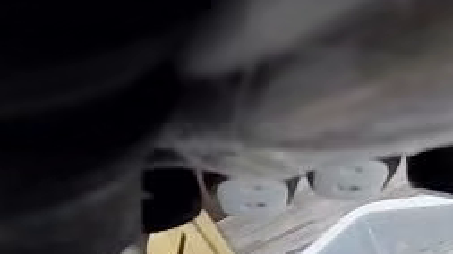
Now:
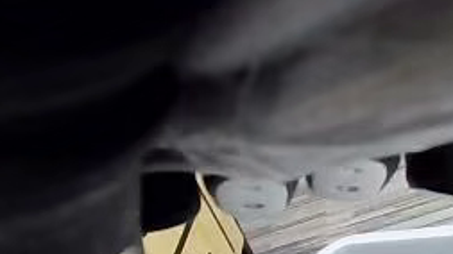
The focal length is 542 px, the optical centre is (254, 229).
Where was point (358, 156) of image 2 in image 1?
on the gripper
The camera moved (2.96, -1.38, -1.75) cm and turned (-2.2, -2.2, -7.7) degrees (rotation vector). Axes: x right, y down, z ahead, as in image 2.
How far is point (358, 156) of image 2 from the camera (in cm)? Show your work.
In image 1: it moves with the camera, so can't triangulate
Depth by eye ≈ 7.5 cm
